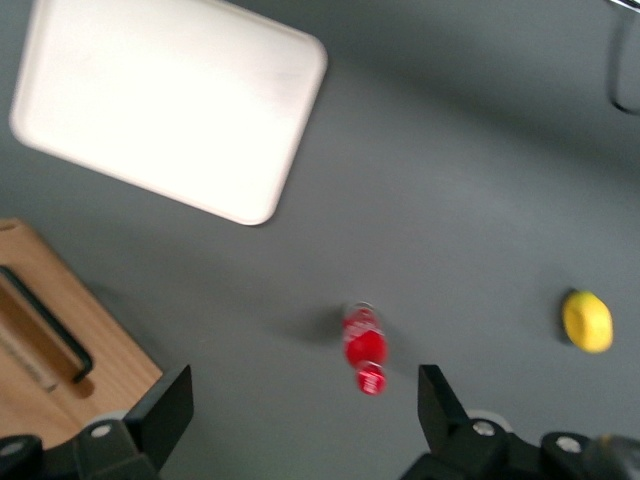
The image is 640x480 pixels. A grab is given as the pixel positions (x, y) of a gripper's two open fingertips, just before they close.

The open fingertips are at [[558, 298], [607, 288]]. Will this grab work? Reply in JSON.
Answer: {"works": false, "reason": "slips"}

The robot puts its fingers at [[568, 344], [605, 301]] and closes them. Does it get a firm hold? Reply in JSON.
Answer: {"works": true}

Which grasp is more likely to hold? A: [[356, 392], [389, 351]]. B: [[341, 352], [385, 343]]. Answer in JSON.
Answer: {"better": "A", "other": "slips"}

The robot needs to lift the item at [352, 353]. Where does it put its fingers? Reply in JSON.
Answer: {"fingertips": [[345, 368], [388, 360]]}

